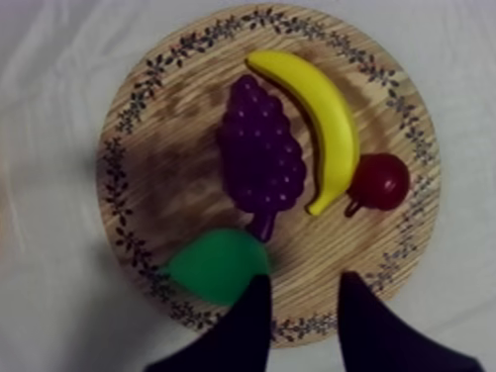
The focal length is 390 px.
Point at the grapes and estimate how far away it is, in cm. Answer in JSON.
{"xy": [260, 152], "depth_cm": 30.5}
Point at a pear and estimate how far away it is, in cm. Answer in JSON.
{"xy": [217, 266], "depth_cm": 30.4}
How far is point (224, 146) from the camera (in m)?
0.315
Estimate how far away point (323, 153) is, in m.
0.331
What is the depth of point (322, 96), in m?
0.321
